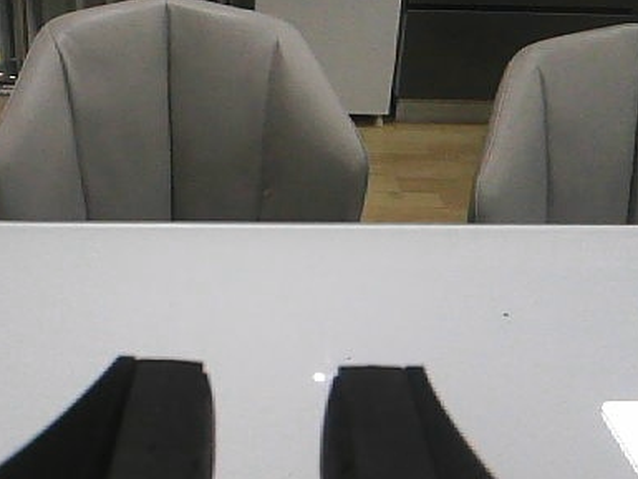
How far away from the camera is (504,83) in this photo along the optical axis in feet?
3.497

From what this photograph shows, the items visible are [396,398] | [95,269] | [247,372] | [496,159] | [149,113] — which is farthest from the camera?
[149,113]

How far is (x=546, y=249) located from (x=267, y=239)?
0.290 meters

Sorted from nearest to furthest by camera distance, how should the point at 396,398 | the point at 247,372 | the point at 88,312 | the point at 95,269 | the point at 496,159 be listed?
1. the point at 396,398
2. the point at 247,372
3. the point at 88,312
4. the point at 95,269
5. the point at 496,159

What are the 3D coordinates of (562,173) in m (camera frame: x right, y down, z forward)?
(0.312, -0.085, 1.063)

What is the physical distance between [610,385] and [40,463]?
0.635 meters

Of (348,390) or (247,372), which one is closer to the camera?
(348,390)

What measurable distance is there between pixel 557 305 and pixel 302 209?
0.416 meters

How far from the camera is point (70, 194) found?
40.92 inches

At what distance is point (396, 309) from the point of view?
0.738 meters

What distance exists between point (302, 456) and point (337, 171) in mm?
543

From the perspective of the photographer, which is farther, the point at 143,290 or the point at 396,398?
the point at 143,290

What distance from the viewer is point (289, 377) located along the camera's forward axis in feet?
2.098

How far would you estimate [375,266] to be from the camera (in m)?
0.807

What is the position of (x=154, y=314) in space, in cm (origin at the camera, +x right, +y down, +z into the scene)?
(-14.4, 6.6, 70.8)

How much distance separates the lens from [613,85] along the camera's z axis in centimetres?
107.3

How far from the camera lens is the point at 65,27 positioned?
41.80 inches

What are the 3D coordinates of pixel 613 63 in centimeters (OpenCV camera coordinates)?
(38.0, -22.7, 107.7)

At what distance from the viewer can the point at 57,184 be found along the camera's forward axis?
1.018 metres

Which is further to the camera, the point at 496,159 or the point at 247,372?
the point at 496,159

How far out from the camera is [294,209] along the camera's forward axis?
1092 millimetres

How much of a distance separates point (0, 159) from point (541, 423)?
68.6 cm

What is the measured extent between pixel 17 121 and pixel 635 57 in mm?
794
